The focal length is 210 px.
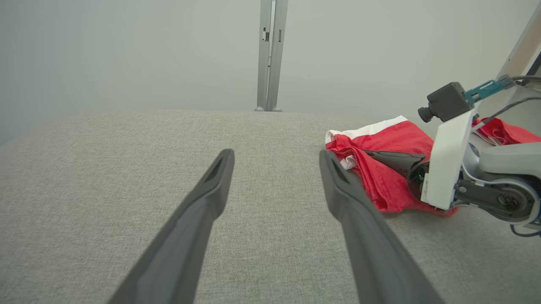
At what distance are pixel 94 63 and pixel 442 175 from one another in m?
0.875

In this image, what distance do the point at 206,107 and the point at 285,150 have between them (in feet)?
1.719

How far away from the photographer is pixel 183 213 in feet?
0.217

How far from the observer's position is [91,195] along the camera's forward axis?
0.221 metres

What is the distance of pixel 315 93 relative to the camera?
77.3 centimetres

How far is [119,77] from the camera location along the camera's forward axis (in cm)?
64.9

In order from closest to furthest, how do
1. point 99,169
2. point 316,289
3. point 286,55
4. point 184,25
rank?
point 316,289 → point 99,169 → point 184,25 → point 286,55

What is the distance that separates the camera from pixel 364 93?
796 mm

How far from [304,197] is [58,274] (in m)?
0.235

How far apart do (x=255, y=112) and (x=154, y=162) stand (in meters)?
0.228

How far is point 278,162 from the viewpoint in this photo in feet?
0.940

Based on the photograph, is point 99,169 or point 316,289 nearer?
point 316,289

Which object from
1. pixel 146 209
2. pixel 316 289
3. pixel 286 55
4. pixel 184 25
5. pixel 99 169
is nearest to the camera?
pixel 316 289

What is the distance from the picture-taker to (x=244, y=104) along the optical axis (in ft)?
2.493

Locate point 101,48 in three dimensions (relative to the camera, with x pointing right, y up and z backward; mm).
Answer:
(-512, 289, -597)

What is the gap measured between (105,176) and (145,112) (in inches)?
8.03

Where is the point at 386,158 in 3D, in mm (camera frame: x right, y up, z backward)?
(140, -18, -248)

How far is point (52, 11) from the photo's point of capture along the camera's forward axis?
524mm

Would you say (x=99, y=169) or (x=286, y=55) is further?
(x=286, y=55)

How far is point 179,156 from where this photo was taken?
0.284 m

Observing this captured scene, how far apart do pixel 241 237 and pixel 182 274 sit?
0.493ft

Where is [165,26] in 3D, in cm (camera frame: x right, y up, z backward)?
(-31.0, 34.5, -59.0)

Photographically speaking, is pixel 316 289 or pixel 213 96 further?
pixel 213 96
